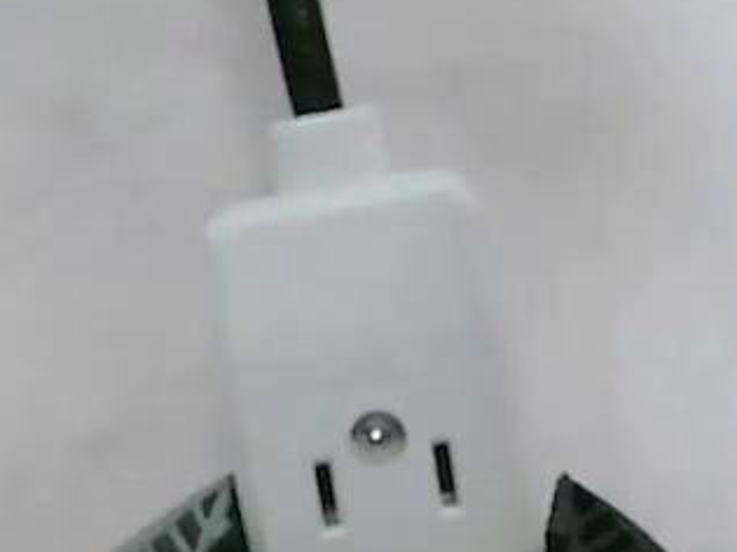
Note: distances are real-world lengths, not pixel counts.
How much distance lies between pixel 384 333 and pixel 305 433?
13 mm

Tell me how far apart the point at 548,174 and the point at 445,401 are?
0.033 metres

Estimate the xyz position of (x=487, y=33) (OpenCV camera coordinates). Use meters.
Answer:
(0.013, -0.027, 0.120)

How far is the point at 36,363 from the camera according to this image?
0.132 m

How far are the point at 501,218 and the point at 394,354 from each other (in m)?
0.028

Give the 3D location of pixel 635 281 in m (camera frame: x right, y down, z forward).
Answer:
(0.032, 0.001, 0.129)

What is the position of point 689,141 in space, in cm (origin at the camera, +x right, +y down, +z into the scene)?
(3.6, -1.5, 12.3)

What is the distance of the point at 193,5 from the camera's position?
0.119 metres

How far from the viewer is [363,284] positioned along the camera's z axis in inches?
4.19

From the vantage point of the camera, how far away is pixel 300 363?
0.107 meters

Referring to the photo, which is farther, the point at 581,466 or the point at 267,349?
the point at 581,466

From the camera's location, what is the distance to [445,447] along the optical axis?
107mm

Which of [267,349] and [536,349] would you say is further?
[536,349]

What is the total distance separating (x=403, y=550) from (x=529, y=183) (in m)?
0.045

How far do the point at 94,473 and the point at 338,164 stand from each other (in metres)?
0.055

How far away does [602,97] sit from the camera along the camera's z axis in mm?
122

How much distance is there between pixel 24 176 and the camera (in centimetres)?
12.4

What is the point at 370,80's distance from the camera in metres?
0.122

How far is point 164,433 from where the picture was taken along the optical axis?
0.134 metres

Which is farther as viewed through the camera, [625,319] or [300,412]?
[625,319]
